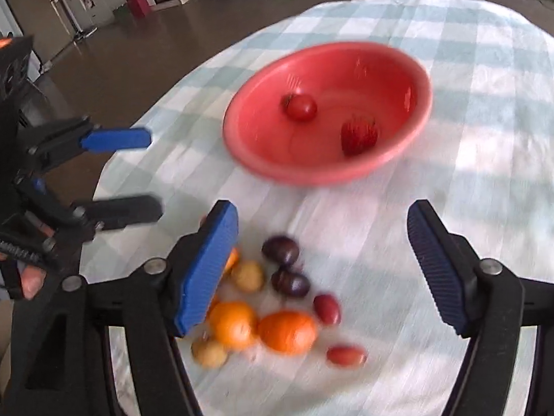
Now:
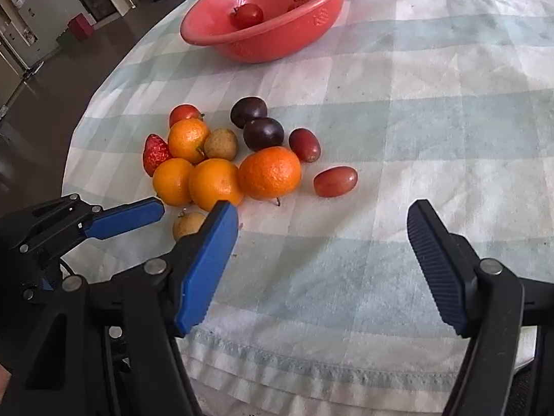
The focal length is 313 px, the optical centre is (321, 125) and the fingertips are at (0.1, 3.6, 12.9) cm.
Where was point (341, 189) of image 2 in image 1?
[349, 363]
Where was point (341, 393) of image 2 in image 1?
out of view
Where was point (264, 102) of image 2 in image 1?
[297, 241]
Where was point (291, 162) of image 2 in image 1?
[308, 331]
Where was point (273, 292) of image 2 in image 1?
out of view
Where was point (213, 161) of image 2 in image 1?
[237, 304]
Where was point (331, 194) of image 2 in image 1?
[339, 363]
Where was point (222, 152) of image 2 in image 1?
[248, 287]
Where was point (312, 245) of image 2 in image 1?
[311, 399]
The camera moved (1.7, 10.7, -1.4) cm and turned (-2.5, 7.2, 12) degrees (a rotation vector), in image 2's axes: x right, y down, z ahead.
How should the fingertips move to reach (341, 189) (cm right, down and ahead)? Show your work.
Same point in image 1: (349, 363)
Lens distortion: too large to triangulate
Depth ≈ 18.5 cm
Right of the camera = (x - centre x) * depth / focal length = (341 - 321) * 18.5 / 313 = 1.2 cm
Down from the camera = (y - centre y) * depth / focal length = (189 - 125) * 18.5 / 313 = 3.8 cm
From the fingertips = (right, down, depth) - fingertips = (1.2, 3.8, 18.5) - (0.1, 3.6, 12.9) = (1.1, 0.2, 5.6) cm
Would the fingertips close on that exact spot? no
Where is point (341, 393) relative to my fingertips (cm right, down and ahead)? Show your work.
Same point in image 1: out of view, so can't triangulate
Depth ≈ 11.0 cm
Right of the camera ≈ 1.0 cm
Down from the camera ≈ 13.1 cm
From the fingertips = (right, down, depth) - fingertips = (1.0, 13.1, 11.0) - (0.1, 3.6, 12.9) = (0.9, 9.5, -1.9) cm
Would the fingertips close on that exact spot? no
